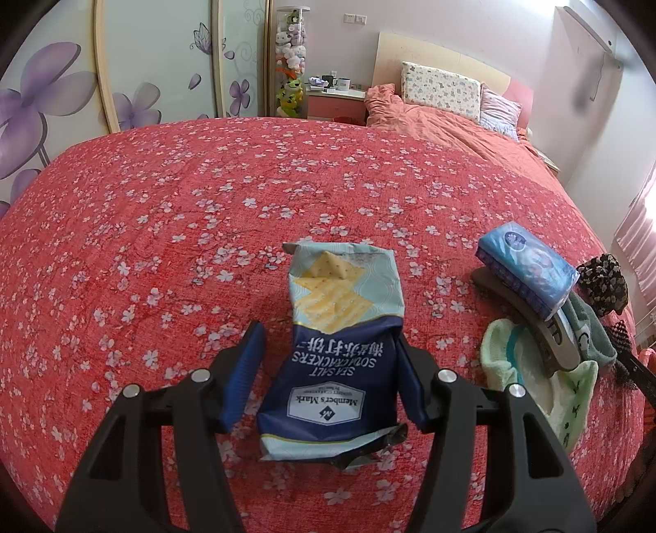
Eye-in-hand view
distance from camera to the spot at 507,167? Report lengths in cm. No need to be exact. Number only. 99
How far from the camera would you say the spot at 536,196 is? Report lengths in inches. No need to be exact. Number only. 11
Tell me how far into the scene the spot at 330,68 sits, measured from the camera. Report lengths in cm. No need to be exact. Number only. 151
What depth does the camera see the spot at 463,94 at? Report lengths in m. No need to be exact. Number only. 1.32
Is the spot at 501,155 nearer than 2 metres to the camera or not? Yes.
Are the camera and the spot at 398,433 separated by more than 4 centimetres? Yes.
